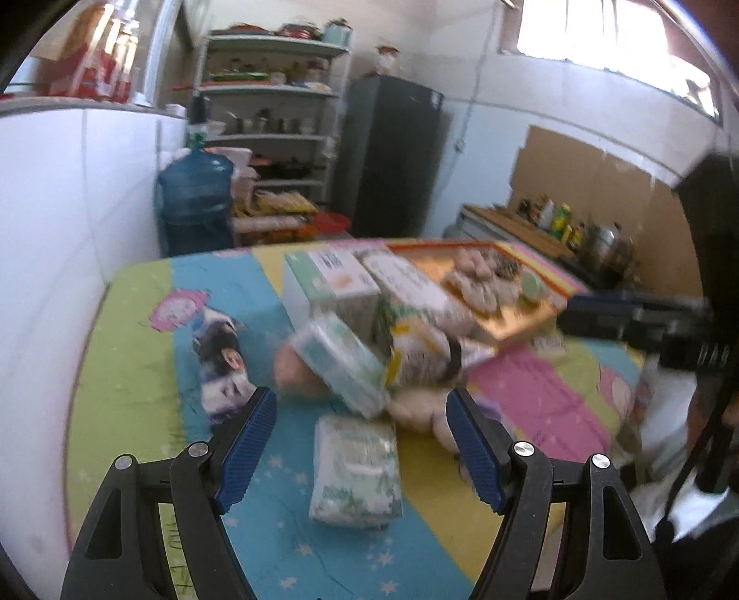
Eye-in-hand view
What's the depth to pixel 236,347?

about 20.8 centimetres

Which is nearer in depth, pixel 509,381 or pixel 394,516?

pixel 394,516

Which object lies further away from the lens, pixel 435,375 or pixel 560,160?

pixel 560,160

